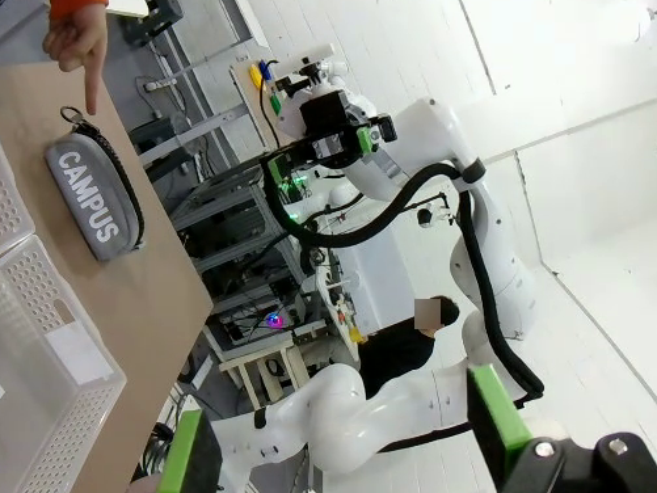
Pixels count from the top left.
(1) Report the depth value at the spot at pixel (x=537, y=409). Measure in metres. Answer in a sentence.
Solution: The depth of the spot at pixel (x=537, y=409) is 2.822 metres.
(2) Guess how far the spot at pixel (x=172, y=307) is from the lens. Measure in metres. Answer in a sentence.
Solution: The spot at pixel (x=172, y=307) appears at a camera distance of 0.865 metres.
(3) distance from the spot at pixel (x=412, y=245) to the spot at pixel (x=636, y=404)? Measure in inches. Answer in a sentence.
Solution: The vector from the spot at pixel (x=412, y=245) to the spot at pixel (x=636, y=404) has a length of 86.7 inches.
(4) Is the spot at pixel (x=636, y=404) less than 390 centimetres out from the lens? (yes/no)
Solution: Yes
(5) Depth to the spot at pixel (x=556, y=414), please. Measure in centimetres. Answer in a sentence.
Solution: Measured from the camera, the spot at pixel (x=556, y=414) is 270.0 centimetres away.
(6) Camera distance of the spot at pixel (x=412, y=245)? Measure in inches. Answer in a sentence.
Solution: From where the picture was taken, the spot at pixel (x=412, y=245) is about 156.4 inches away.
